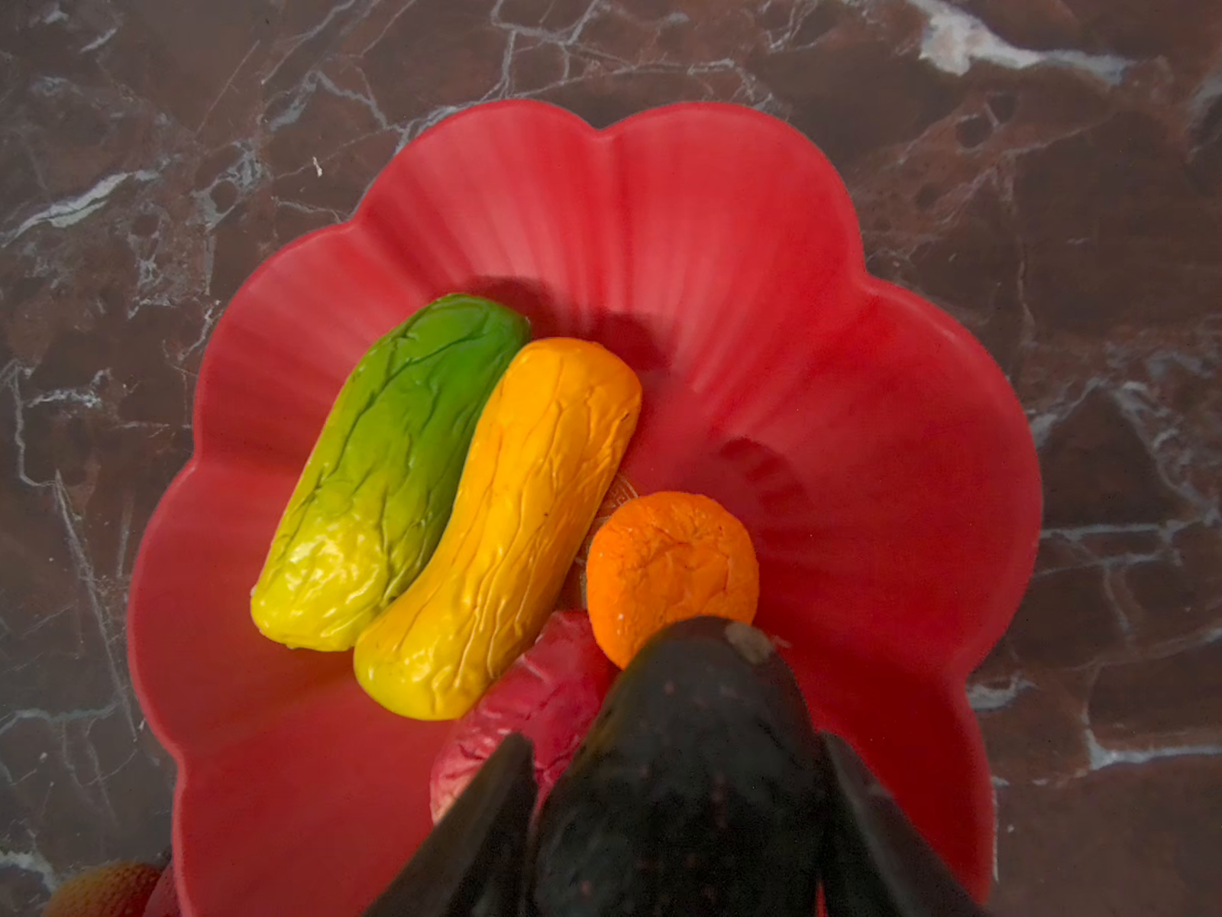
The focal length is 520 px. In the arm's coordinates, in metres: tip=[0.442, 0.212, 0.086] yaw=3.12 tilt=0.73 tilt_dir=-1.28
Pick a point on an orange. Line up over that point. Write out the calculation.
Orange: at (670, 564)
Going straight down, the gripper lands at: (659, 756)
Offset right in the picture ≈ -0.006 m, ignoring height (the point only appears right of the landing spot because of the viewpoint)
Offset up in the picture ≈ 0.033 m
Picture right, in the arm's axes = (cos(yaw), sin(yaw)) = (cos(3.12), sin(3.12)) = (-1.000, 0.022)
Picture up, in the arm's axes = (-sin(yaw), cos(yaw)) = (-0.022, -1.000)
Move = offset right × picture right + offset up × picture up = -0.006 × (-1.000, 0.022) + 0.033 × (-0.022, -1.000) = (0.005, -0.033) m
New position = tip + move = (0.442, 0.212) + (0.005, -0.033) = (0.447, 0.179) m
Length of the move = √(0.005² + (-0.033)²) = 0.033 m
Lined up already (within 0.02 m)? 0.033 ≥ 0.02, so no
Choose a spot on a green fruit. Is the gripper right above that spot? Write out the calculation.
Green fruit: at (387, 476)
Going straight down, the gripper lands at: (659, 756)
Offset right in the picture ≈ -0.092 m
Offset up in the picture ≈ 0.059 m
Picture right, in the arm's axes = (cos(yaw), sin(yaw)) = (cos(3.12), sin(3.12)) = (-1.000, 0.022)
Picture up, in the arm's axes = (-sin(yaw), cos(yaw)) = (-0.022, -1.000)
Move = offset right × picture right + offset up × picture up = -0.092 × (-1.000, 0.022) + 0.059 × (-0.022, -1.000) = (0.091, -0.061) m
New position = tip + move = (0.442, 0.212) + (0.091, -0.061) = (0.533, 0.151) m
Length of the move = √(0.091² + (-0.061)²) = 0.110 m
Lined up (within 0.02 m)? 0.110 ≥ 0.02, so no
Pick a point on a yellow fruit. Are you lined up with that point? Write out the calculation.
Yellow fruit: at (507, 524)
Going straight down, the gripper lands at: (659, 756)
Offset right in the picture ≈ -0.052 m
Offset up in the picture ≈ 0.044 m
Picture right, in the arm's axes = (cos(yaw), sin(yaw)) = (cos(3.12), sin(3.12)) = (-1.000, 0.022)
Picture up, in the arm's axes = (-sin(yaw), cos(yaw)) = (-0.022, -1.000)
Move = offset right × picture right + offset up × picture up = -0.052 × (-1.000, 0.022) + 0.044 × (-0.022, -1.000) = (0.051, -0.045) m
New position = tip + move = (0.442, 0.212) + (0.051, -0.045) = (0.493, 0.167) m
Length of the move = √(0.051² + (-0.045)²) = 0.068 m
Lined up (within 0.02 m)? 0.068 ≥ 0.02, so no
